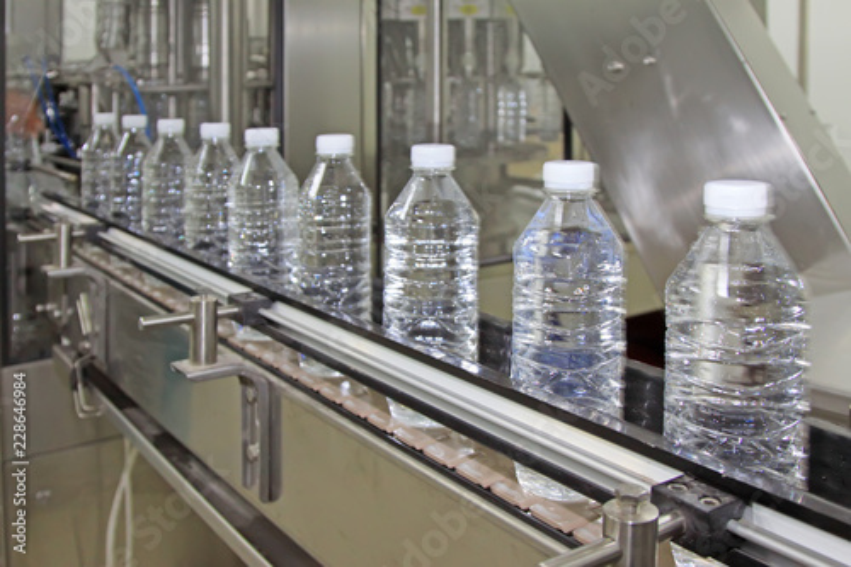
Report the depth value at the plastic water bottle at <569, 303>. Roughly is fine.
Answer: Estimated at 76 cm.
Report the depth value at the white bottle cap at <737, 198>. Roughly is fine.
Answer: Estimated at 62 cm.
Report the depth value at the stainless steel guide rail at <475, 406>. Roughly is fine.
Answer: Estimated at 67 cm.
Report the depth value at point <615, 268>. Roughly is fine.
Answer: Estimated at 76 cm.
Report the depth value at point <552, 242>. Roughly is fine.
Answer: Estimated at 75 cm.
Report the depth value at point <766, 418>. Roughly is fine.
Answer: Estimated at 67 cm.
